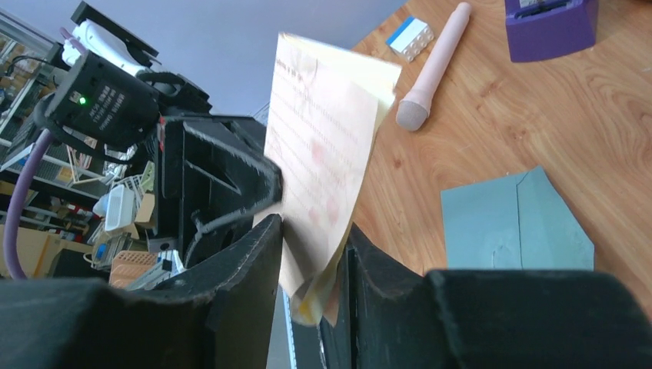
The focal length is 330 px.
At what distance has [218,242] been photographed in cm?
21.3

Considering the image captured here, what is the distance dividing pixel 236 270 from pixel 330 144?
51mm

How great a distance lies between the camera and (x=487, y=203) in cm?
41.0

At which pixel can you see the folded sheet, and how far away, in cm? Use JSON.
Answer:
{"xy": [323, 131], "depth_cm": 11.3}

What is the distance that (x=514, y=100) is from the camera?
44.2cm

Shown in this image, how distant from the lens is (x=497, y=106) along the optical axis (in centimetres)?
45.4

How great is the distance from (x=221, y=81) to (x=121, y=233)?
2438 millimetres

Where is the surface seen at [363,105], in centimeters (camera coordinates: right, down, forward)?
(1.2, -2.2, 9.5)

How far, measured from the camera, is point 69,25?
64.3cm

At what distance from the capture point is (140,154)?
26.8 centimetres

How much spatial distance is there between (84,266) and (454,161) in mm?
3687

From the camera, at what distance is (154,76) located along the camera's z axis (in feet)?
0.99

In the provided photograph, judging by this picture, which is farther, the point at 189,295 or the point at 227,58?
the point at 227,58

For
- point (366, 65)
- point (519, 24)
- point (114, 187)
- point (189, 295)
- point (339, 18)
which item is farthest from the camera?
point (114, 187)

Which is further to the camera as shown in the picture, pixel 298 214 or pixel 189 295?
pixel 298 214

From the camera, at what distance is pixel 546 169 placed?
0.38 metres

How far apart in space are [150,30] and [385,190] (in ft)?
1.92

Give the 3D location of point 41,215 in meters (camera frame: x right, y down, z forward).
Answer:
(-3.419, 0.401, 3.974)
